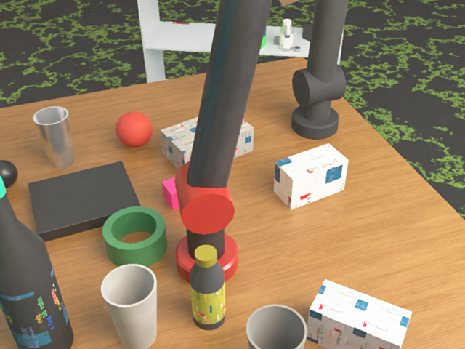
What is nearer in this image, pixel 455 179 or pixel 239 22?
pixel 239 22

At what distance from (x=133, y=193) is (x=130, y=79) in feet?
6.998

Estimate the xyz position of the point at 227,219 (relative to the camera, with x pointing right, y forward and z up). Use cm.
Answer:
(-0.7, 80.0, -6.5)

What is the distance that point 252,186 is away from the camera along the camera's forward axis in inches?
42.16

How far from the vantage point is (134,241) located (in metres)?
0.956

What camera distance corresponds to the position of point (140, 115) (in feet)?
3.768

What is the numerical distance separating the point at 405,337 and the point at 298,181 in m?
0.318

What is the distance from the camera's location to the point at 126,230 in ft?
3.160

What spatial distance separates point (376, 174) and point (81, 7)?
3.308 m

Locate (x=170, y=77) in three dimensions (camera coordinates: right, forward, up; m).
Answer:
(-0.347, 3.059, 0.542)

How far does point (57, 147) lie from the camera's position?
1083 millimetres

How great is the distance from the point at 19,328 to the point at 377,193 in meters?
0.669

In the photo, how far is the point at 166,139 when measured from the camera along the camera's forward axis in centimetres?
111.0

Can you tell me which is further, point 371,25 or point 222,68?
point 371,25

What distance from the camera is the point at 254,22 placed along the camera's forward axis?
24.99 inches

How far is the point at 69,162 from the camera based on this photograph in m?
1.121

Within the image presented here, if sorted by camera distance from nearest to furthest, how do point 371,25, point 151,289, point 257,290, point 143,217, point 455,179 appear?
1. point 151,289
2. point 257,290
3. point 143,217
4. point 455,179
5. point 371,25
